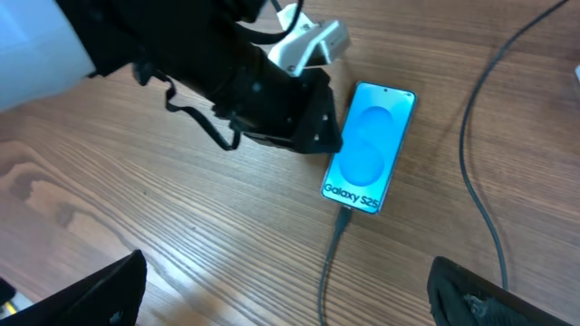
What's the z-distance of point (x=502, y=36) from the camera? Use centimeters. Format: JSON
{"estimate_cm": 32}

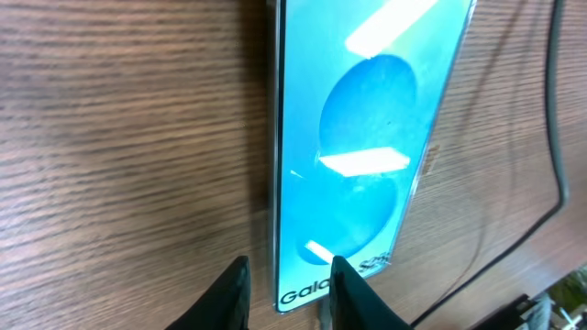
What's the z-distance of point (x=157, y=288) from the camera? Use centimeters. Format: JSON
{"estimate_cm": 11}

